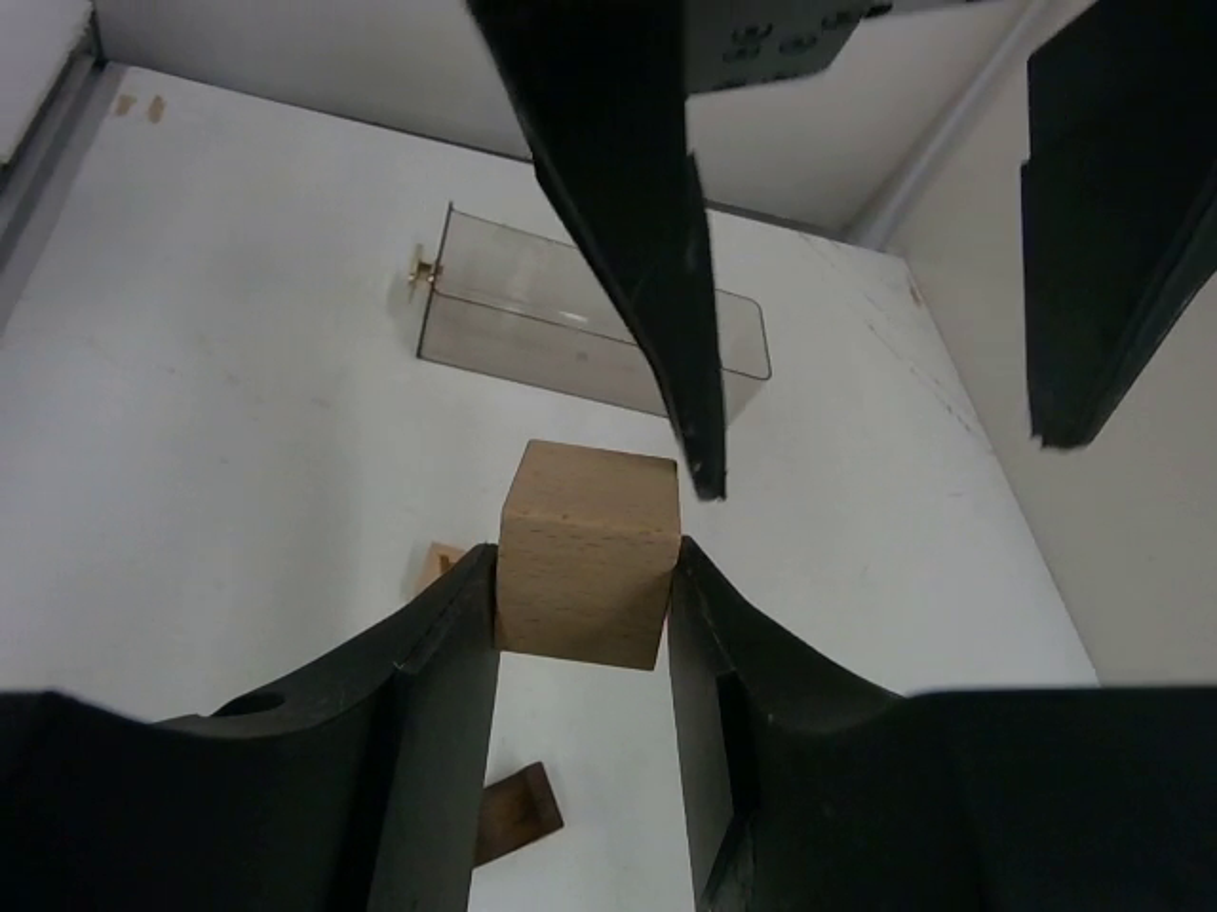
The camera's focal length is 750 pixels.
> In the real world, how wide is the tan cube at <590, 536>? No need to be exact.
3 centimeters.
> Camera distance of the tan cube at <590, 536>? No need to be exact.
13 centimeters.
